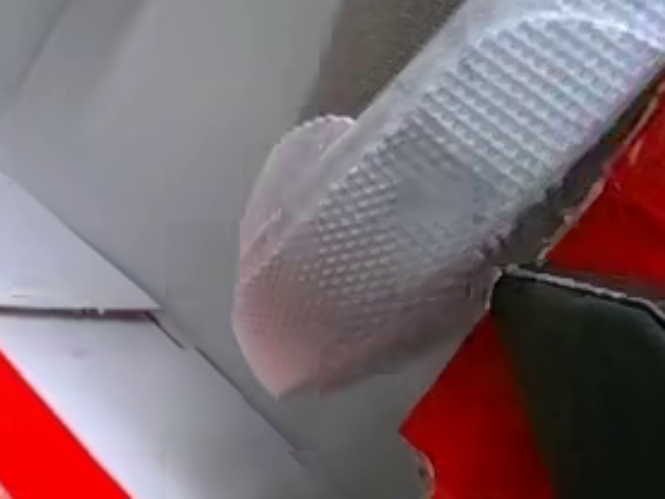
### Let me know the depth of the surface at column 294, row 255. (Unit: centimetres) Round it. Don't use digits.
Ten centimetres

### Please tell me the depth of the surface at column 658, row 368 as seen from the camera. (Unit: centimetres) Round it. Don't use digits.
Eight centimetres

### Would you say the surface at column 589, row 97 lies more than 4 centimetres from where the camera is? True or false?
True

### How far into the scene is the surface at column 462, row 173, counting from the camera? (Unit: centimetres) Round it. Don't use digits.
Nine centimetres

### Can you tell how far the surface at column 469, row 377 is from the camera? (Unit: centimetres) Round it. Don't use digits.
Eleven centimetres

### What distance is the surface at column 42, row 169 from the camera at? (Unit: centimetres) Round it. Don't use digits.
Twenty-one centimetres

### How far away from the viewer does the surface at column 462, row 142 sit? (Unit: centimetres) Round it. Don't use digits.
Nine centimetres

